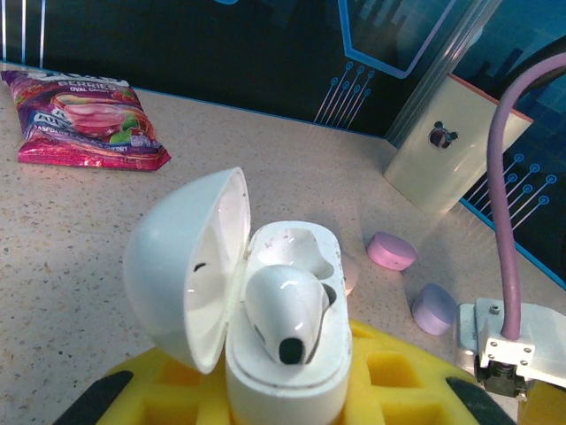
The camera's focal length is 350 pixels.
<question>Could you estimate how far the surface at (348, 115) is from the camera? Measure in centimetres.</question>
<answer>Around 80.8 cm.</answer>
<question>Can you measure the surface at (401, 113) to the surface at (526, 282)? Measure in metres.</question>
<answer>Around 0.507 m.</answer>
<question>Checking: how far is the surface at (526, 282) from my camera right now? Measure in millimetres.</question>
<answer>Around 556 mm.</answer>
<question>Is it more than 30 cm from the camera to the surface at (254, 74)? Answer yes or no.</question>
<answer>Yes.</answer>
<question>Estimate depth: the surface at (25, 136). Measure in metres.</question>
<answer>Around 0.299 m.</answer>
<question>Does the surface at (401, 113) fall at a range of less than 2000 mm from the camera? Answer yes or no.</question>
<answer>Yes.</answer>
